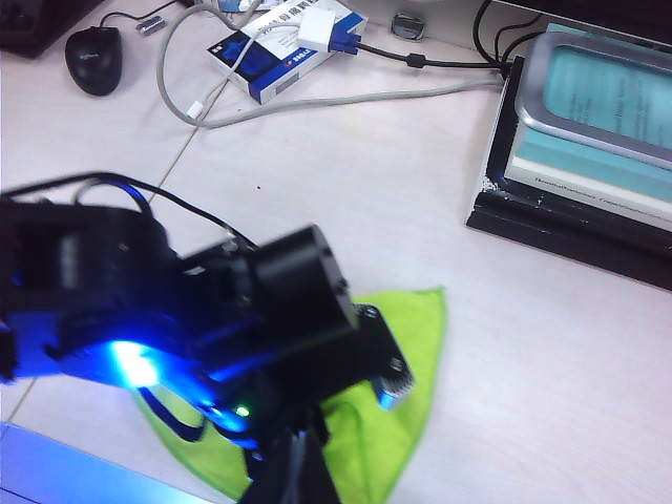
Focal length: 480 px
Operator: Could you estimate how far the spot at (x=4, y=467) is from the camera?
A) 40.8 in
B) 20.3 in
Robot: A) 40.8 in
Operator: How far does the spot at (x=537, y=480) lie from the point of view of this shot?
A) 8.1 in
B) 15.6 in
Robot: B) 15.6 in
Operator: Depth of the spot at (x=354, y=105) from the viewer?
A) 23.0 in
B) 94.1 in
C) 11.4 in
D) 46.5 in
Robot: A) 23.0 in
